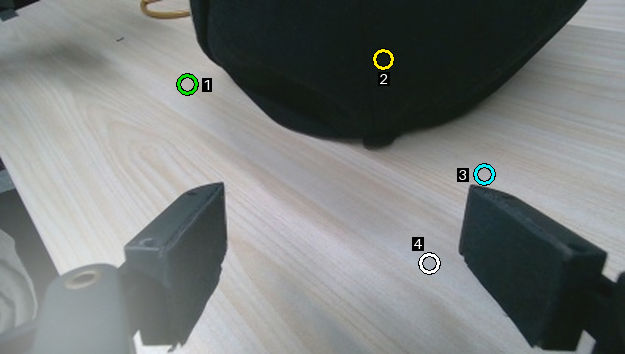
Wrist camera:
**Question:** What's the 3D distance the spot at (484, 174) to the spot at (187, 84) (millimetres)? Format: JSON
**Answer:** {"result_mm": 218}

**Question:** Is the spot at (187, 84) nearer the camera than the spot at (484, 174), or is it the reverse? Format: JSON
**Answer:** {"result": "spot at (484, 174)"}

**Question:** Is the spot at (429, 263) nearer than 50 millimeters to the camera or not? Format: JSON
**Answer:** {"result": false}

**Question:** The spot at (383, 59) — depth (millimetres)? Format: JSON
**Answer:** {"result_mm": 127}

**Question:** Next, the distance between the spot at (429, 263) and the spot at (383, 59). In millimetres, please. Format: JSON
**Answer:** {"result_mm": 83}

